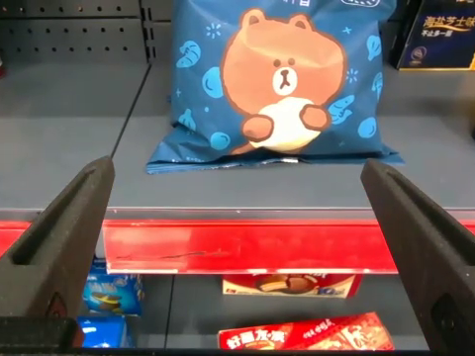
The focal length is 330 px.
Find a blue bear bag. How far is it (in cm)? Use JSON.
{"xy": [276, 84], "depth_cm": 22.5}
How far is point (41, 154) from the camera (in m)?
0.283
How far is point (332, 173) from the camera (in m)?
0.260
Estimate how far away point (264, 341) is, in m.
0.462
